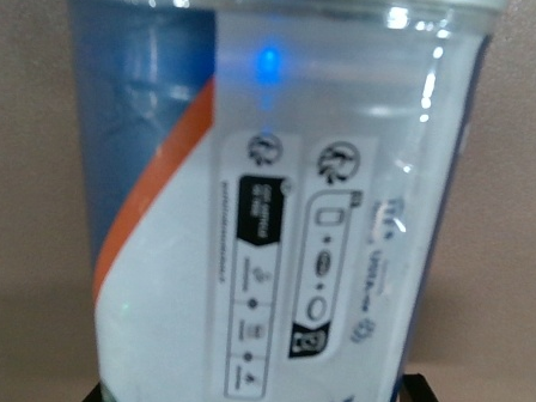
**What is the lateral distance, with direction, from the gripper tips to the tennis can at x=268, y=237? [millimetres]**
Right by 6mm.

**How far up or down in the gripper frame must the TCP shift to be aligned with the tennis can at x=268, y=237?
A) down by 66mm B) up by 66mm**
B) up by 66mm

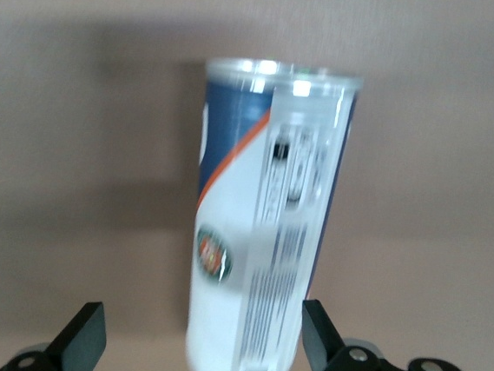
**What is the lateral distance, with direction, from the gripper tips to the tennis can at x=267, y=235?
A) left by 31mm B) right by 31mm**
B) right by 31mm

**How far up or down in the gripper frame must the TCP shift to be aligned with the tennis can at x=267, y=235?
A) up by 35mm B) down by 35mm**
A) up by 35mm

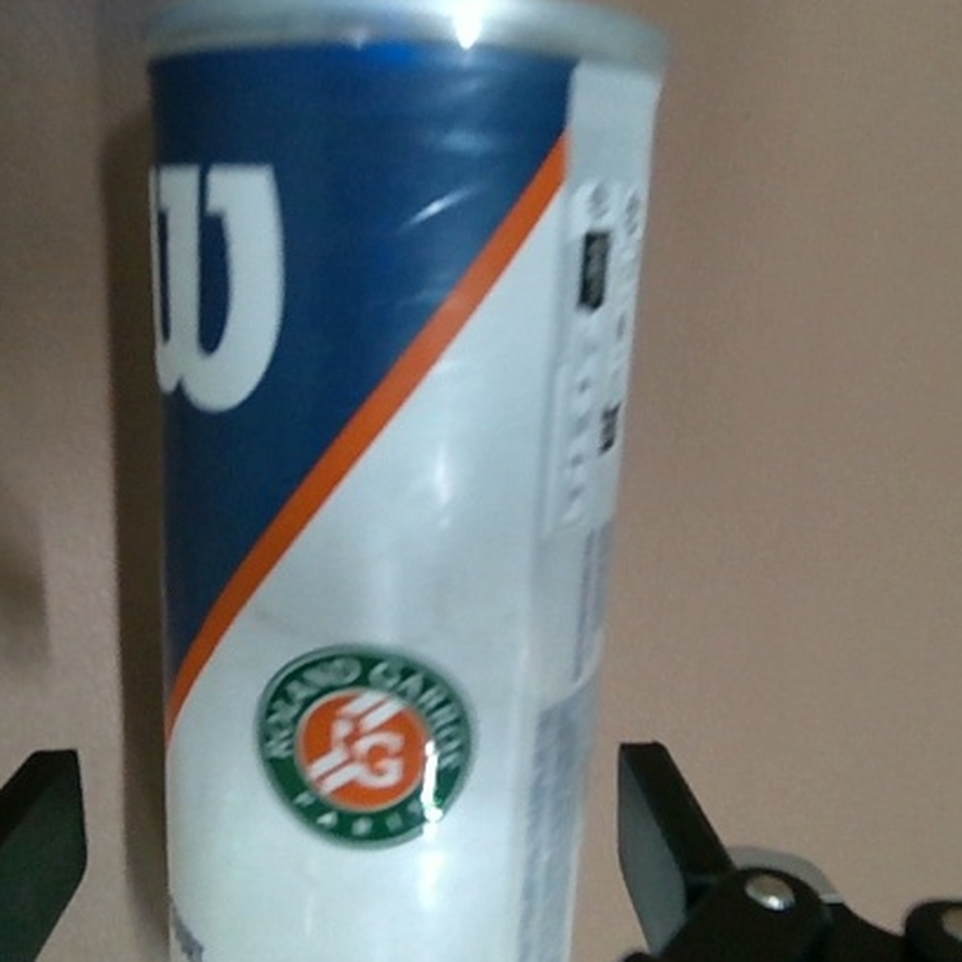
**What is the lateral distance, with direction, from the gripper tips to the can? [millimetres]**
Right by 7mm.

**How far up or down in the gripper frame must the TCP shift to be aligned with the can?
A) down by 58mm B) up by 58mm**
B) up by 58mm

